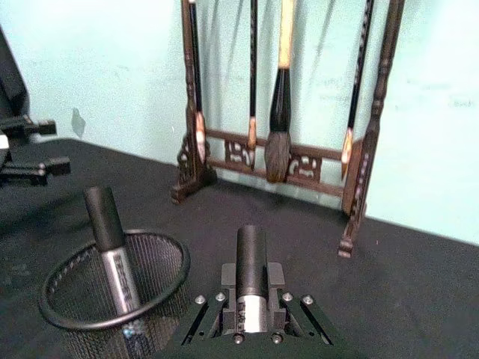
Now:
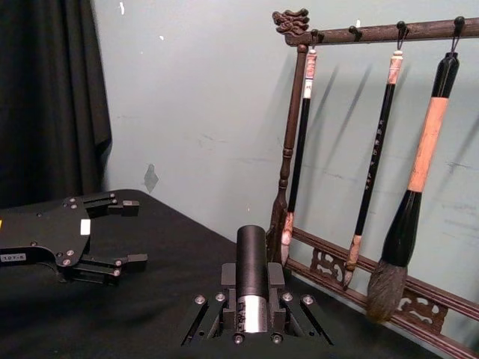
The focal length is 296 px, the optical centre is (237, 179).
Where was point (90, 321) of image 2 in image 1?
[35, 235]
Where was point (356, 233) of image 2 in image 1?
[251, 116]
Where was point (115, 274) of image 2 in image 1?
[40, 173]
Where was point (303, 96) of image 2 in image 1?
[189, 1]
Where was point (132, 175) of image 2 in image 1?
[58, 124]
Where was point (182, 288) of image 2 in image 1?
[119, 200]
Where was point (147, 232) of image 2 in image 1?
[82, 168]
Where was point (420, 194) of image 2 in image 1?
[288, 70]
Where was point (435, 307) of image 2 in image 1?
[313, 161]
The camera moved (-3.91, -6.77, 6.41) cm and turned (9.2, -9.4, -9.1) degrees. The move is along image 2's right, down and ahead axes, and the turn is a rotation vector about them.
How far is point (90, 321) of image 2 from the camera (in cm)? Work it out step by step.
In image 1: (35, 235)
Lens distortion: small
With the camera's turn undone = (35, 235) rotated by (-9.2, 9.4, 9.1) degrees = (85, 251)
Shift in y = 251 - 321 = -70 px
Pixels from centre = 251 - 179 = 72 px
Depth = (focal length * move down - pixels from centre * move ahead) / shift = (296 * (-6.77) - 72 * 6.41) / (-70) = (-2003.92 - 461.52) / (-70) = -2465.44 / (-70) = 35.2 cm
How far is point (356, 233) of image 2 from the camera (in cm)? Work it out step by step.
In image 1: (251, 116)
Lens distortion: small
With the camera's turn undone = (251, 116) rotated by (-9.2, 9.4, 9.1) degrees = (306, 170)
Shift in y = 170 - 233 = -63 px
Pixels from centre = 170 - 179 = -9 px
Depth = (focal length * move down - pixels from centre * move ahead) / shift = (296 * (-6.77) - (-9) * 6.41) / (-63) = (-2003.92 - (-57.69)) / (-63) = -1946.23 / (-63) = 30.9 cm
